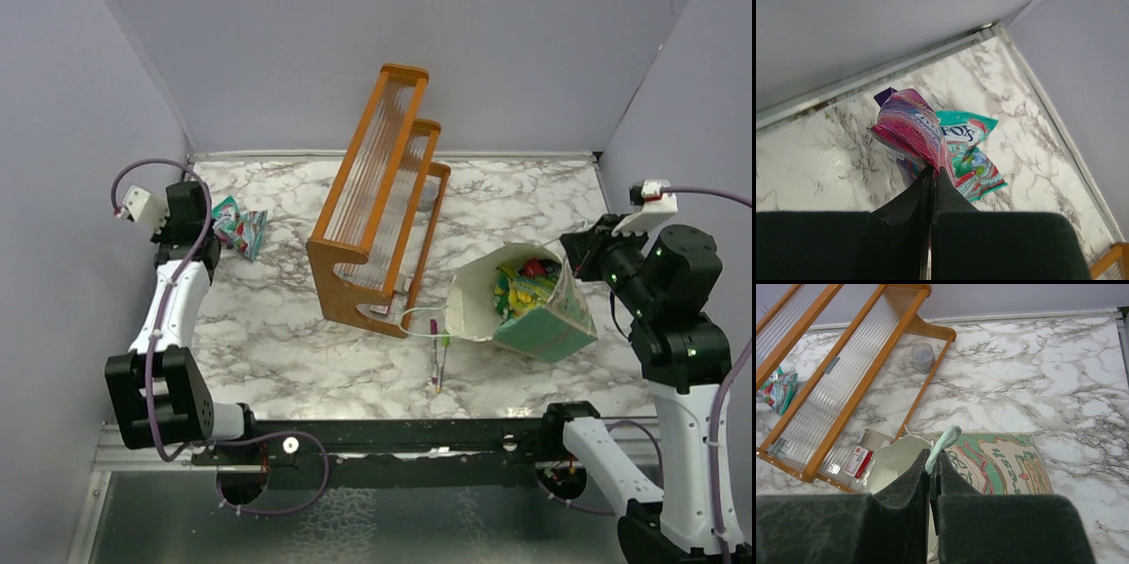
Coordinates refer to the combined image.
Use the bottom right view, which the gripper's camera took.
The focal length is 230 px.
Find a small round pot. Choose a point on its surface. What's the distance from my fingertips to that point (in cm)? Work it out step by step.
Where the fingertips would meet: pixel (933, 453), depth ≈ 14.9 cm
Small round pot: pixel (922, 353), depth ≈ 59.5 cm
Forward = object depth - fingertip depth = 59.5 - 14.9 = 44.6 cm
Right of the fingertips ≈ -4.8 cm
Down from the fingertips ≈ -20.3 cm
Straight-line distance = sqrt(forward^2 + right^2 + down^2) = sqrt(44.6^2 + (-4.8)^2 + (-20.3)^2) = 49.2 cm
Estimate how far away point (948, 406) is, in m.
0.572
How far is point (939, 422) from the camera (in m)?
0.558
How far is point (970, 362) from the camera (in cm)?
61.5
